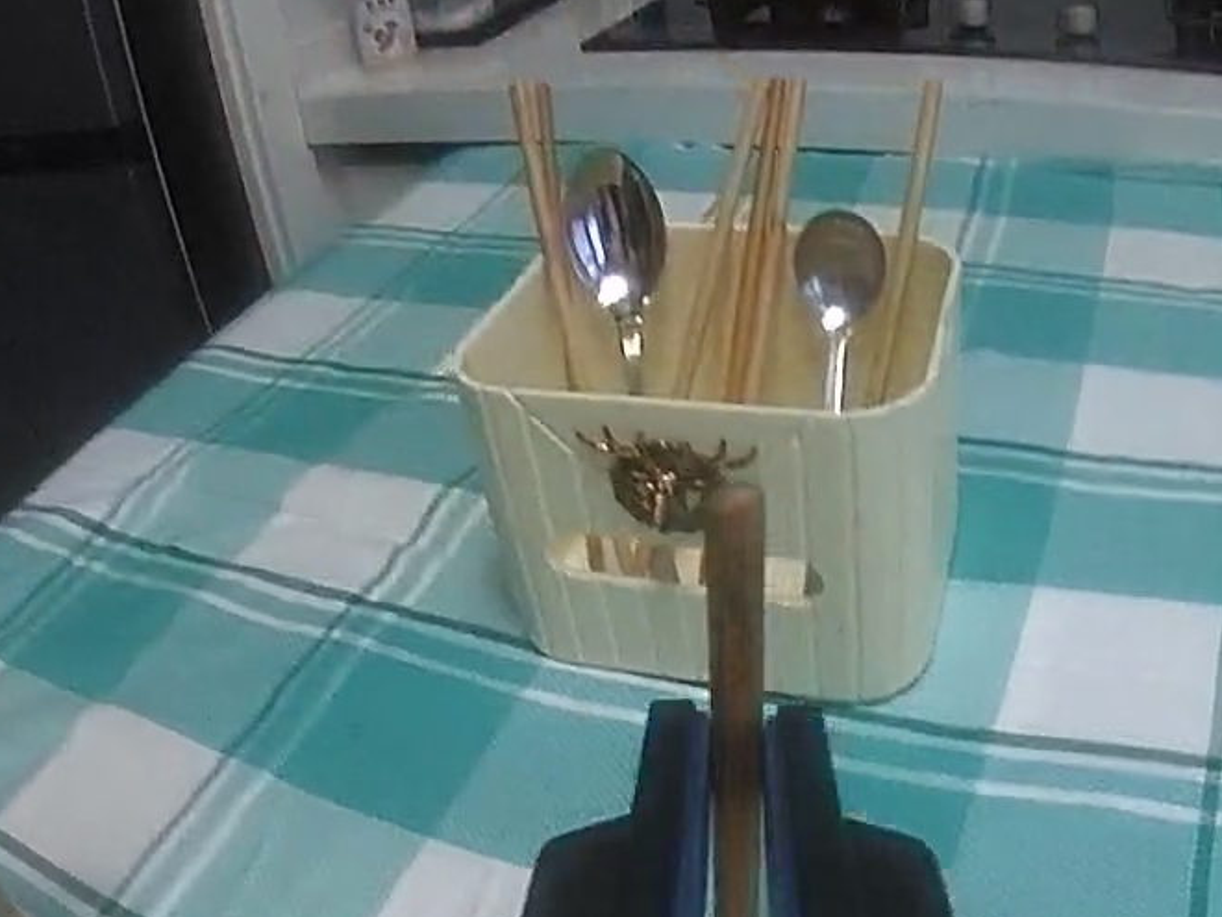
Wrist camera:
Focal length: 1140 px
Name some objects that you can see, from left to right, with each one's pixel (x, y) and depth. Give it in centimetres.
metal spoon: [615, 226], 44.2 cm
metal spoon: [839, 260], 42.4 cm
cream plastic utensil holder: [861, 504], 34.6 cm

